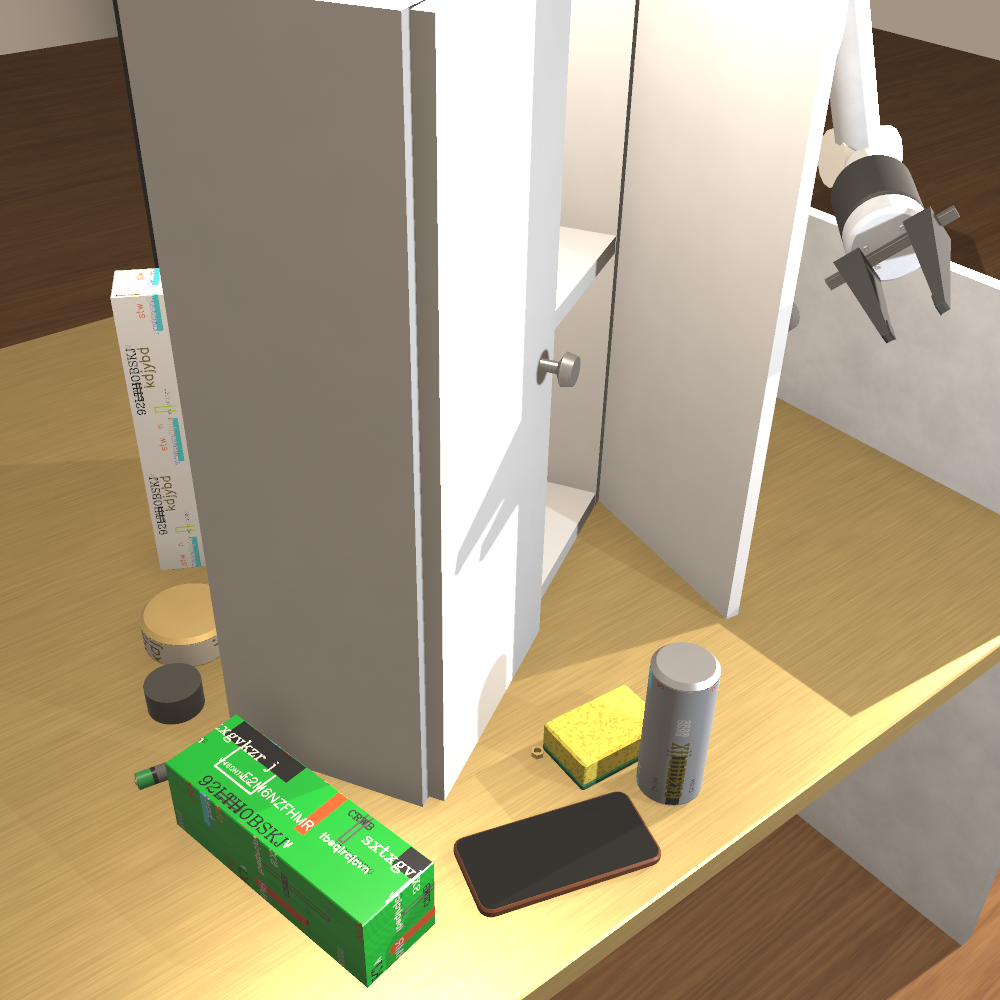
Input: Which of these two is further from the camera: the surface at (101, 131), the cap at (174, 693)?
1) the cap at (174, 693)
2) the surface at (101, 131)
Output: 2)
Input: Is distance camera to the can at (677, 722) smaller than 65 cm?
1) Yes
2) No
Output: 2)
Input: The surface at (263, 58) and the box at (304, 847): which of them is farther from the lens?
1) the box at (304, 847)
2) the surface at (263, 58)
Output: 1)
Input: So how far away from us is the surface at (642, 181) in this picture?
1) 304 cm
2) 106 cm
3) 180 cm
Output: 2)
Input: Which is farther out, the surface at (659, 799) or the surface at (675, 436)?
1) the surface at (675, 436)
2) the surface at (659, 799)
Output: 1)
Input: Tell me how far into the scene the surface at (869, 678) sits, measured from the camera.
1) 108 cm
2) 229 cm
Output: 1)
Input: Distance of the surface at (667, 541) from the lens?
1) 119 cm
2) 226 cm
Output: 1)
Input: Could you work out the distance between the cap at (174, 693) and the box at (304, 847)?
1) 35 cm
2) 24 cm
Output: 2)
